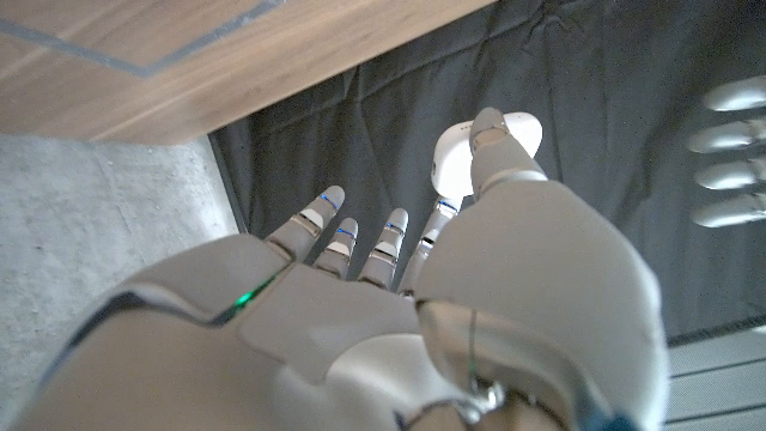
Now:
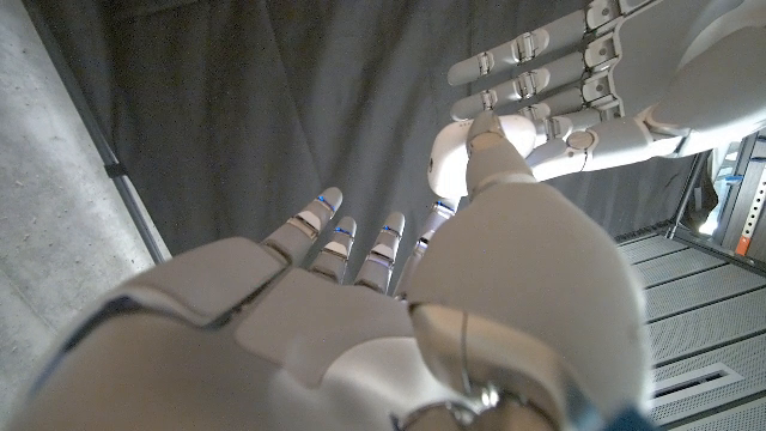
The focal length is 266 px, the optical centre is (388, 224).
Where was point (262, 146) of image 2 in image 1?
[355, 217]
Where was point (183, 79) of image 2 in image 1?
[299, 170]
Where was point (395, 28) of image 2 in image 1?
[472, 101]
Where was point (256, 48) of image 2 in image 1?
[353, 139]
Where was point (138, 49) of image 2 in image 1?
[271, 153]
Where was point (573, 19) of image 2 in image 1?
moved
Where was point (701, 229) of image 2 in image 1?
out of view
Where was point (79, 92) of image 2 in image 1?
[232, 188]
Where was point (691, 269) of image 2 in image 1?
out of view
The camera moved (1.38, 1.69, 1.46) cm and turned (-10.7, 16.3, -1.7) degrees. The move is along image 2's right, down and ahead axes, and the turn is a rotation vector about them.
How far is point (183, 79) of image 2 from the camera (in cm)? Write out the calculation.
Same point in image 1: (299, 170)
Lens distortion: small, but non-square pixels can throw off triangulation
Depth ≈ 50.9 cm
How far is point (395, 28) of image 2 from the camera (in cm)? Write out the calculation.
Same point in image 1: (472, 101)
Lens distortion: small, but non-square pixels can throw off triangulation
Depth ≈ 52.9 cm
